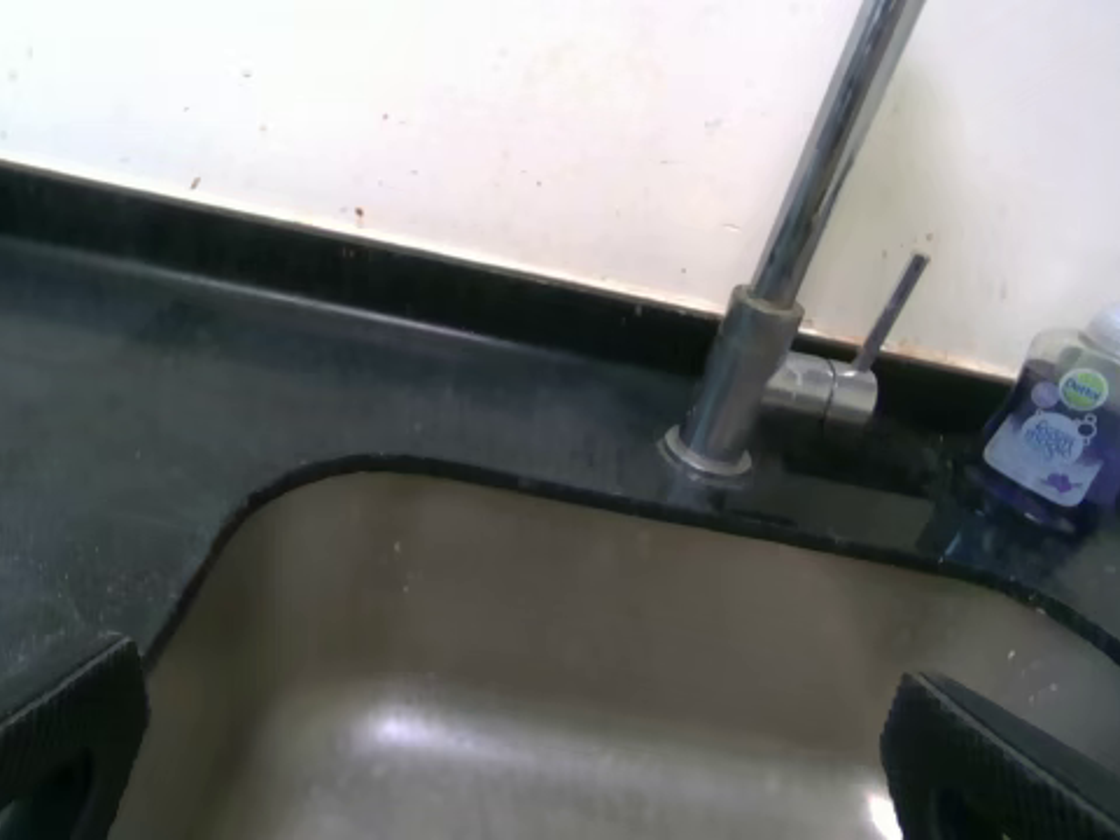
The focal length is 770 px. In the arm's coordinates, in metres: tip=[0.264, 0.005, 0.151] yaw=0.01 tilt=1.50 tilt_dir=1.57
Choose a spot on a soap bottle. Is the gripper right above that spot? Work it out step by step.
Soap bottle: pixel (1086, 421)
Going straight down, the gripper lands: below the image
Offset right in the image ≈ 0.320 m
Offset up in the image ≈ 0.288 m
Image right, in the arm's axes = (cos(yaw), sin(yaw)) = (cos(0.01), sin(0.01)) = (1.000, 0.010)
Image up, in the arm's axes = (-sin(yaw), cos(yaw)) = (-0.010, 1.000)
Move = offset right × image right + offset up × image up = 0.320 × (1.000, 0.010) + 0.288 × (-0.010, 1.000) = (0.317, 0.291) m
Target = tip + move = (0.264, 0.005) + (0.317, 0.291) = (0.581, 0.296) m
Distance to move = √(0.317² + 0.291²) = 0.430 m
Lined up (within 0.02 m)? 0.430 ≥ 0.02, so no
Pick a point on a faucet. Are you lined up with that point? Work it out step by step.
Faucet: pixel (773, 257)
Going straight down, the gripper lands: below the image
Offset right in the image ≈ 0.121 m
Offset up in the image ≈ 0.282 m
Image right, in the arm's axes = (cos(yaw), sin(yaw)) = (cos(0.01), sin(0.01)) = (1.000, 0.010)
Image up, in the arm's axes = (-sin(yaw), cos(yaw)) = (-0.010, 1.000)
Move = offset right × image right + offset up × image up = 0.121 × (1.000, 0.010) + 0.282 × (-0.010, 1.000) = (0.118, 0.283) m
Target = tip + move = (0.264, 0.005) + (0.118, 0.283) = (0.382, 0.288) m
Distance to move = √(0.118² + 0.283²) = 0.307 m
Lined up (within 0.02 m)? 0.307 ≥ 0.02, so no
